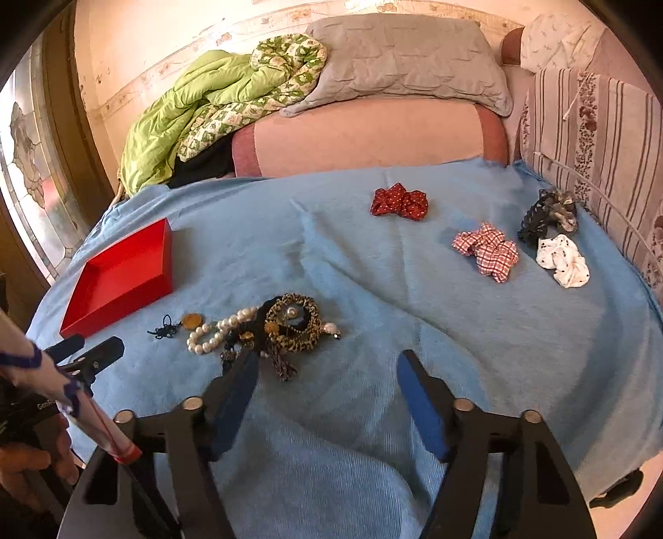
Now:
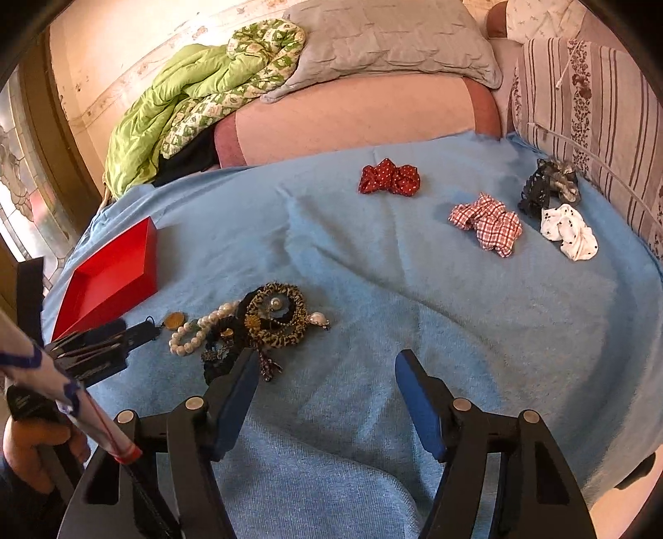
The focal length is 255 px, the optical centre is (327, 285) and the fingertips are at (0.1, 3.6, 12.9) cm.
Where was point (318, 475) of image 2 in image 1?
[326, 464]
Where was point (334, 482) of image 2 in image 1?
[340, 471]
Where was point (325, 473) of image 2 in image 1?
[333, 463]
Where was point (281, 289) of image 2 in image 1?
[298, 300]
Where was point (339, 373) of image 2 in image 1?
[348, 376]
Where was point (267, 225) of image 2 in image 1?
[280, 236]
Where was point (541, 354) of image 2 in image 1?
[528, 369]
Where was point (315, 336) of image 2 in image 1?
[327, 344]
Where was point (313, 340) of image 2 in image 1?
[326, 346]
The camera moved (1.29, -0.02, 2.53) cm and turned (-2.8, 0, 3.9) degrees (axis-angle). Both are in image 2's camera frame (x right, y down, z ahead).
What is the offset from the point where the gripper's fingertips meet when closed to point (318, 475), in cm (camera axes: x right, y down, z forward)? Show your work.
Same point in image 1: (326, 464)
Lens distortion: too large to triangulate
Depth by eye ~ 12.1 cm
Right of the camera ~ -0.5 cm
Down from the camera ~ 11.3 cm
From the fingertips = (right, down, depth) - fingertips = (-0.5, 11.3, 12.1) - (0.1, 3.6, 12.9) = (-0.6, 7.7, -0.8) cm
Would closing now pinch that exact spot? no
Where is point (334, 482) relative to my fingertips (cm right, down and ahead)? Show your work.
Same point in image 1: (340, 471)
Lens distortion: too large to triangulate
Depth by eye ~ 11.7 cm
Right of the camera ~ 0.4 cm
Down from the camera ~ 11.6 cm
From the fingertips = (right, down, depth) - fingertips = (0.4, 11.6, 11.7) - (0.1, 3.6, 12.9) = (0.3, 8.0, -1.2) cm
Would closing now pinch that exact spot? no
